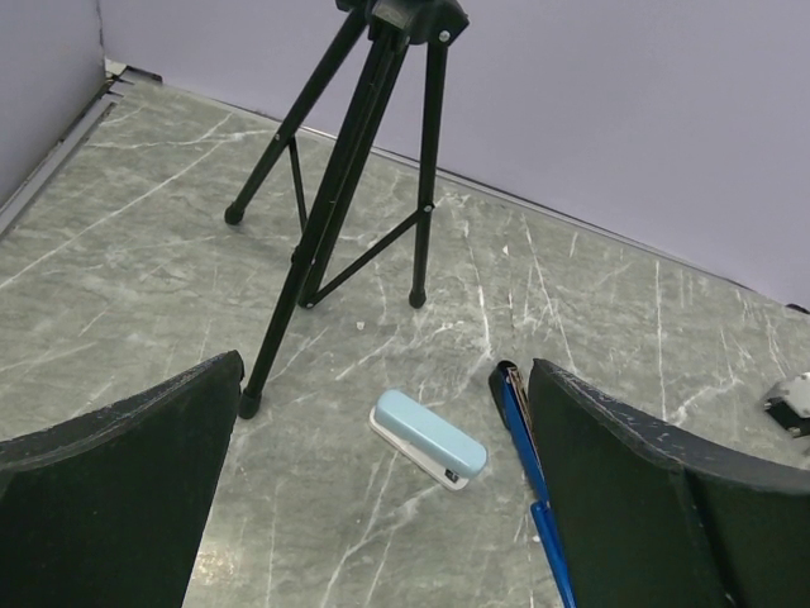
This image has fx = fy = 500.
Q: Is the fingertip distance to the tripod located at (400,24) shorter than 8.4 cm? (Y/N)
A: N
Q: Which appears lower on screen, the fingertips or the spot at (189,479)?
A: the spot at (189,479)
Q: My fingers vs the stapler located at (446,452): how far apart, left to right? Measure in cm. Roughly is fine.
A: right: 4 cm
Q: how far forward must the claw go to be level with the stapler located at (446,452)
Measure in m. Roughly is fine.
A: ~0.09 m
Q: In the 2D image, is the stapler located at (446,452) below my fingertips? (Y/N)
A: Y
